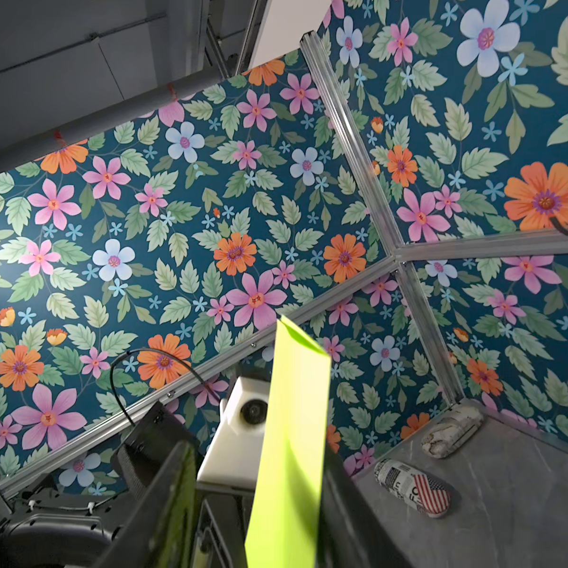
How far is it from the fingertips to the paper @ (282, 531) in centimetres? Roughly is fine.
2 cm
